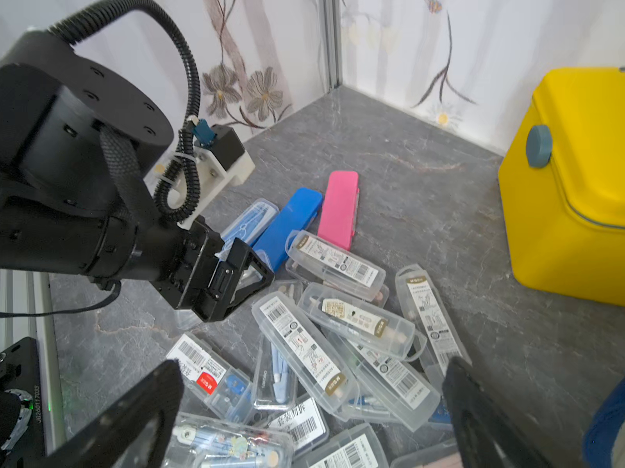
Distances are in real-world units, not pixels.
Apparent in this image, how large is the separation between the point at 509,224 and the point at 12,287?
78.9 centimetres

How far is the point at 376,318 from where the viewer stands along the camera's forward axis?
0.941 feet

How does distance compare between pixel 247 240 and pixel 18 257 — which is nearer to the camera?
pixel 18 257

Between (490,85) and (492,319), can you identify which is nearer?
(492,319)

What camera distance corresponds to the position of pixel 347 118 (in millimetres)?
608

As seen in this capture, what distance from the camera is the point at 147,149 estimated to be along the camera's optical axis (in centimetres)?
13.3

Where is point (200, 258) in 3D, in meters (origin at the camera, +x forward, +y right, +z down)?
(0.209, -0.089, 0.018)

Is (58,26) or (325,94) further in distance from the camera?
(325,94)

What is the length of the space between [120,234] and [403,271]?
315mm

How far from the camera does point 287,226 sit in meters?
0.408

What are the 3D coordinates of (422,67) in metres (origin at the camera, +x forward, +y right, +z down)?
(0.524, 0.220, -0.311)

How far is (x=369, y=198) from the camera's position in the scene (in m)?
0.454

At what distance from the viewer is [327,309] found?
303mm

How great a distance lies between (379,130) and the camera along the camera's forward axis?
0.561 meters

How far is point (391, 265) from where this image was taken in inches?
14.75

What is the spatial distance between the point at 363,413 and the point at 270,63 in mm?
643

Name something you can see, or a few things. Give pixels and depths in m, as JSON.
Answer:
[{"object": "white label", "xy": [294, 417], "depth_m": 0.271}]

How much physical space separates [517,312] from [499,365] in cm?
6.7
